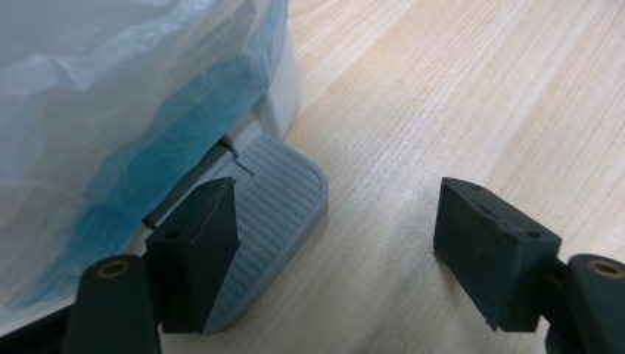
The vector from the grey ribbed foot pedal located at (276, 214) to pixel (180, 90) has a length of 5.4 centimetres.
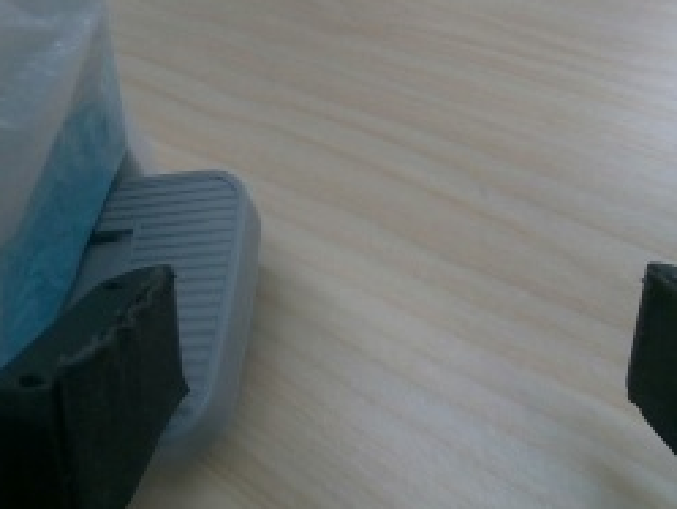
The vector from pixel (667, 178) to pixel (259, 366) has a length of 11.7 centimetres.
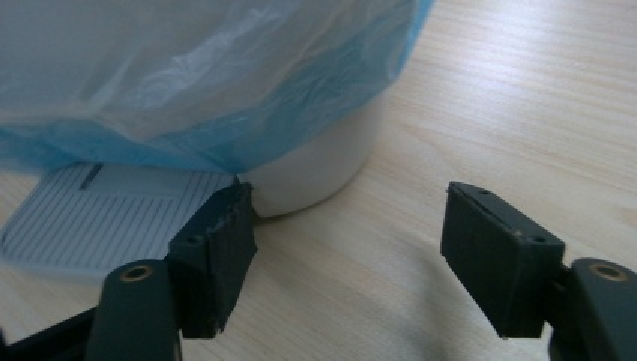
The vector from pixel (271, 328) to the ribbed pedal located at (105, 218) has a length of 6.7 centimetres.
